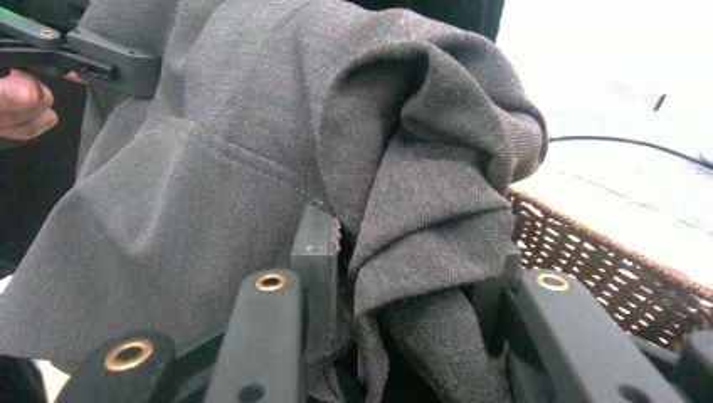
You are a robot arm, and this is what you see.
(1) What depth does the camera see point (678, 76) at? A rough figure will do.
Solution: ~145 centimeters
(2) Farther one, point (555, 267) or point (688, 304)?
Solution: point (555, 267)
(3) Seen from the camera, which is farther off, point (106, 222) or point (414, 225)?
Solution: point (106, 222)
